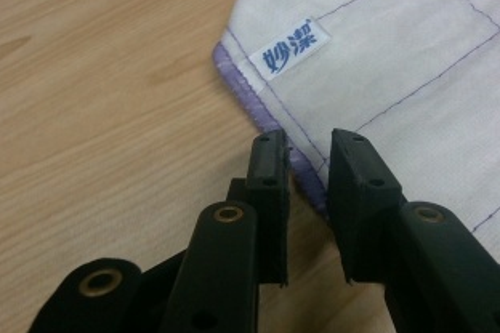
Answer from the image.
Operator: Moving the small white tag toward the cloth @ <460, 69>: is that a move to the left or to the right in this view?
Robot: right
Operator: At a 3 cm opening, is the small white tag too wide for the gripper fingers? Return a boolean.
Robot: false
